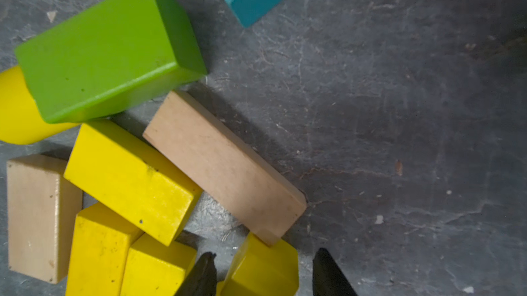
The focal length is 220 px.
1. Give the lateral move that would center the gripper on the green brick at (121, 54).
A) left by 5.1 centimetres
B) right by 5.1 centimetres
A)
2. Tell me the horizontal and vertical moves to align the end effector with the yellow bar at (2, 105).
A) right by 10.8 centimetres / up by 5.9 centimetres
B) left by 10.8 centimetres / down by 5.9 centimetres
C) left by 10.8 centimetres / up by 5.9 centimetres
D) right by 10.8 centimetres / down by 5.9 centimetres
C)
3. Do you need to move left to be aligned with the yellow block at (117, 167)?
A) Yes
B) No
A)
4. With 1 centimetre more along my pointing direction, would I still be short of the yellow block at (117, 167)?
A) No
B) Yes
B)
